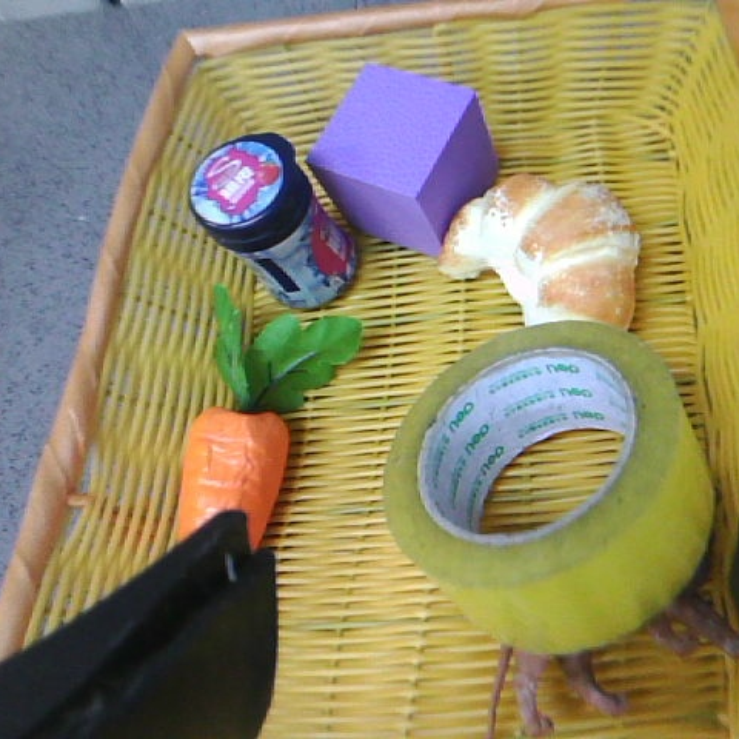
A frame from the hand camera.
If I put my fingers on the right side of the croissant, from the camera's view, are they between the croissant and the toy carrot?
no

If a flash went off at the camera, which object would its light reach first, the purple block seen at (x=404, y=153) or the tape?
the tape

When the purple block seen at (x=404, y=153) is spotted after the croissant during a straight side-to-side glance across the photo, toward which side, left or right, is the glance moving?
left

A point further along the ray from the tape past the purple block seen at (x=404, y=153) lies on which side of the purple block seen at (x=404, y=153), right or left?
left

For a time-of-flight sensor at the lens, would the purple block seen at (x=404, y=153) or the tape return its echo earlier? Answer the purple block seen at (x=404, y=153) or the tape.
the tape

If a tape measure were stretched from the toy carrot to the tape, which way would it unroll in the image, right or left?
right

